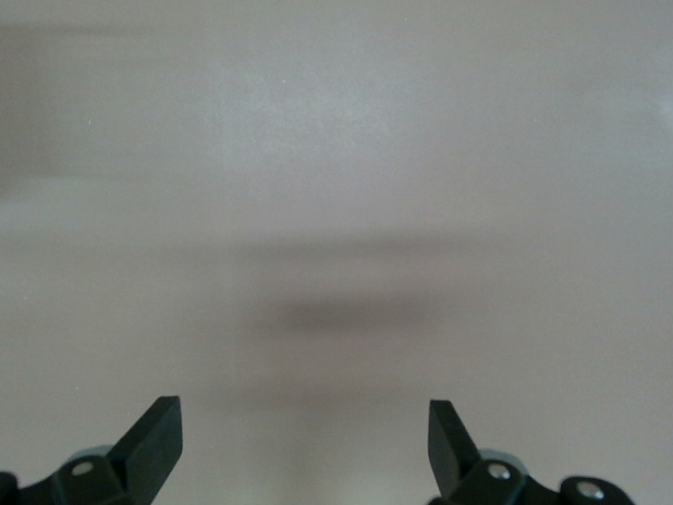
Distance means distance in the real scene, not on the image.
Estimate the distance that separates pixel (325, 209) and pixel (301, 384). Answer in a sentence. The actual distance between pixel (325, 209) and pixel (301, 384) is close to 24.3 cm.
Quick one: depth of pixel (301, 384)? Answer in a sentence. The distance between the lens and pixel (301, 384) is 57.8 cm.
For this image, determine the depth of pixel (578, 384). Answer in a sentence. The distance from the camera to pixel (578, 384) comes out to 58.5 cm.
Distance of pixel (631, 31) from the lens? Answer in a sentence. Pixel (631, 31) has a depth from the camera of 50.2 cm.
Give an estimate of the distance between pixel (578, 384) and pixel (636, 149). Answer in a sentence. The estimated distance from pixel (636, 149) to pixel (578, 384) is 32.3 cm.
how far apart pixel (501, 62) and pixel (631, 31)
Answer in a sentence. Measured point to point, pixel (501, 62) and pixel (631, 31) are 15.8 cm apart.
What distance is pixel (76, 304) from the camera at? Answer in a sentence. The image puts pixel (76, 304) at a depth of 55.2 cm.
